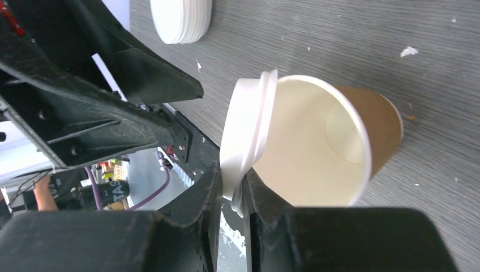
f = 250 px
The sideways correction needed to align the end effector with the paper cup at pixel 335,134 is 8.8 centimeters right.
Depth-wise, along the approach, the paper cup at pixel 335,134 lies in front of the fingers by 5.5 centimeters.
